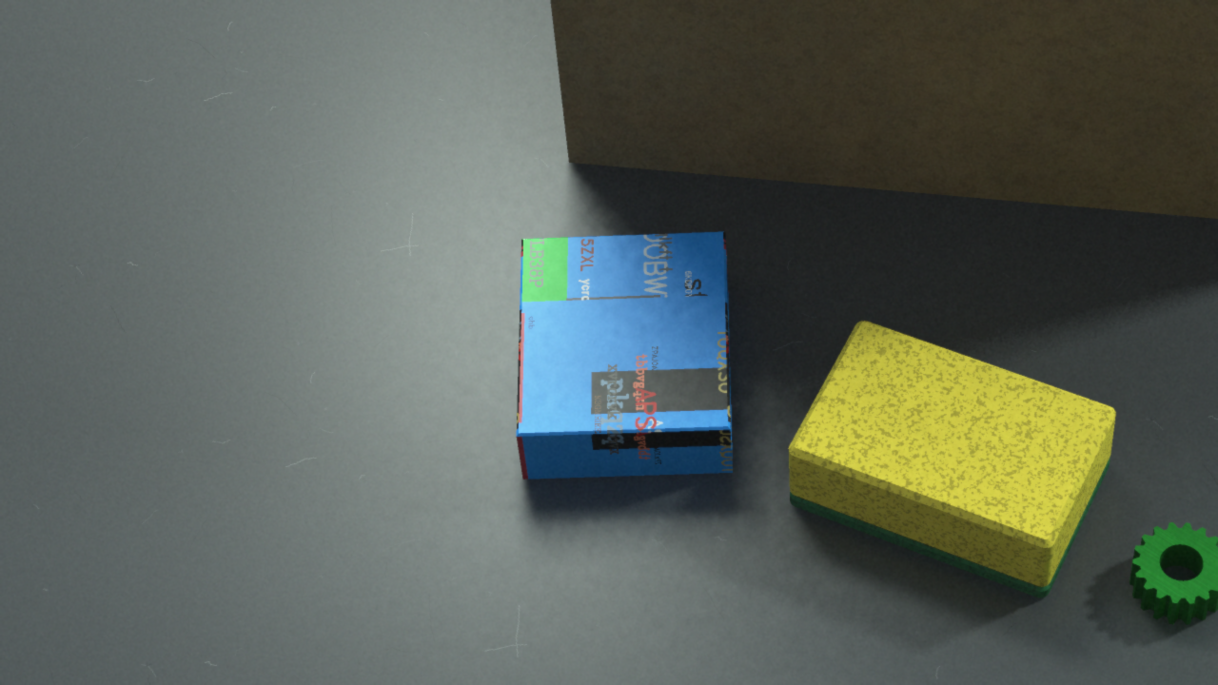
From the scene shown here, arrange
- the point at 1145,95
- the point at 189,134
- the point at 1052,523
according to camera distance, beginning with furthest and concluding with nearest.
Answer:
1. the point at 189,134
2. the point at 1145,95
3. the point at 1052,523

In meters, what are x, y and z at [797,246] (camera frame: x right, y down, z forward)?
(0.068, -0.034, 1.083)

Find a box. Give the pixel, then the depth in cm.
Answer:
[624,356], 102.5 cm

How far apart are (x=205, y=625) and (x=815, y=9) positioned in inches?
11.52

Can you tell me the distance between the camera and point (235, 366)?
1.067 metres

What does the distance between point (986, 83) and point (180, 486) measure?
311 mm

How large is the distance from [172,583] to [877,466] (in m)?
0.240

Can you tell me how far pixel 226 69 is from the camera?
1.152m

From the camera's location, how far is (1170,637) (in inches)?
38.51

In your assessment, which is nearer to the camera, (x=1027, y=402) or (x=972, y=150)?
(x=1027, y=402)

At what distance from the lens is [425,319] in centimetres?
107.5

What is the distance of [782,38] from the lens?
1040mm

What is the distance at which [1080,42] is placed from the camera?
3.335 ft

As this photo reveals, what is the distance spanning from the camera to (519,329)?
106.9 cm

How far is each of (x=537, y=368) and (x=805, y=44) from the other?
14.6cm

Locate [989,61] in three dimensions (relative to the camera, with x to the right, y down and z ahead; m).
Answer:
(0.130, -0.096, 1.032)

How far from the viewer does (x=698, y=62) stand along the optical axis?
1.057 metres

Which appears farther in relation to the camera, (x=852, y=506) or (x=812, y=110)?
(x=812, y=110)
